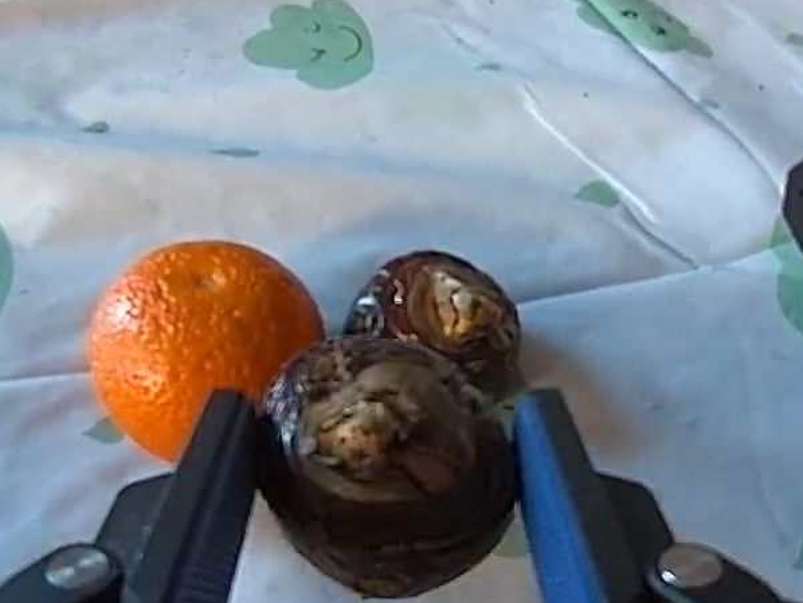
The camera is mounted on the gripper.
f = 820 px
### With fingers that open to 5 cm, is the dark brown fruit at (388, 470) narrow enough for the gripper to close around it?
yes

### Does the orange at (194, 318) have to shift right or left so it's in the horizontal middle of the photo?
right

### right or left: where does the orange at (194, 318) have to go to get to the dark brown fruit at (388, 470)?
right

